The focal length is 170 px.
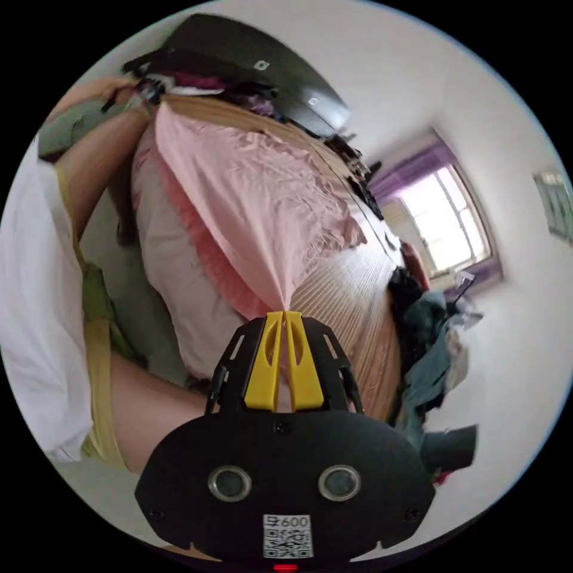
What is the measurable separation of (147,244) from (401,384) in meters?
1.20

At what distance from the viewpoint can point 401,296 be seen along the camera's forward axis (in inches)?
38.37

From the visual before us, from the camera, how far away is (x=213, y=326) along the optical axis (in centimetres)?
35.1

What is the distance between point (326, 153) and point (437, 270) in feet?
19.08

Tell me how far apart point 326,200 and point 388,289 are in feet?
2.31

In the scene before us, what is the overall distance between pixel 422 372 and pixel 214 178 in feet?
4.20

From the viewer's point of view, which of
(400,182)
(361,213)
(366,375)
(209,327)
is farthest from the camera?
(400,182)

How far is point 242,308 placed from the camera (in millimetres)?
369

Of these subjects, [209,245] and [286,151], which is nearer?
[209,245]

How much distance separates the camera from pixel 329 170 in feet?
4.39

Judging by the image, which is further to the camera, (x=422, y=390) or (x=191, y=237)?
(x=422, y=390)

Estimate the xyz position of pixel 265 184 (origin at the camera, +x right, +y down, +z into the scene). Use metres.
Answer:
(-0.078, -0.415, 0.561)

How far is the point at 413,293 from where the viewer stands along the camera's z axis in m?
0.93

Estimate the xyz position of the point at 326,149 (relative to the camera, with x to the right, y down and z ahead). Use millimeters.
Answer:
(602, -2144, 1931)

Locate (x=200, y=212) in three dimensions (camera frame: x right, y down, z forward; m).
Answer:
(-0.215, -0.204, 0.363)

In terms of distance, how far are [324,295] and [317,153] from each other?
167.1 cm

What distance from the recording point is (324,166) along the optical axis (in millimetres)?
1269

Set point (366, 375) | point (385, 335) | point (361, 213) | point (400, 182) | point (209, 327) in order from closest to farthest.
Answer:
point (209, 327)
point (366, 375)
point (385, 335)
point (361, 213)
point (400, 182)

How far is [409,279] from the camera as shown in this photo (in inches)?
40.53

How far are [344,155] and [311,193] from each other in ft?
9.62

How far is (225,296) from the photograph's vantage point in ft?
1.20

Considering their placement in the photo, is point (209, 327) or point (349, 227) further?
point (349, 227)

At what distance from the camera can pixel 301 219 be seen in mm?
627
